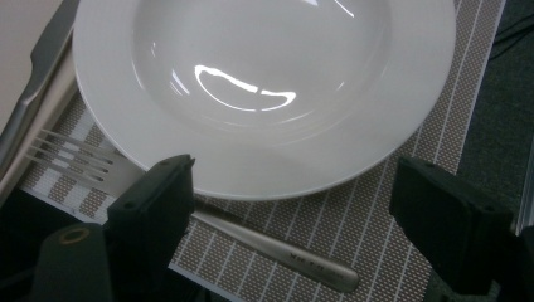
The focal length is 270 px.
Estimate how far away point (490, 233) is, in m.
0.062
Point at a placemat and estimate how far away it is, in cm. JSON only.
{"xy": [336, 222], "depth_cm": 15.0}
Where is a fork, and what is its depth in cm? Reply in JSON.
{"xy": [102, 170], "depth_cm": 16.6}
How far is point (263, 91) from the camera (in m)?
0.169
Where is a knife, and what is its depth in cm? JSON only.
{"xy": [54, 39], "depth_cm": 18.8}
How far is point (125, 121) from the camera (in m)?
0.142
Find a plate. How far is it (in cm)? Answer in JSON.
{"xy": [284, 88], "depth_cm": 16.7}
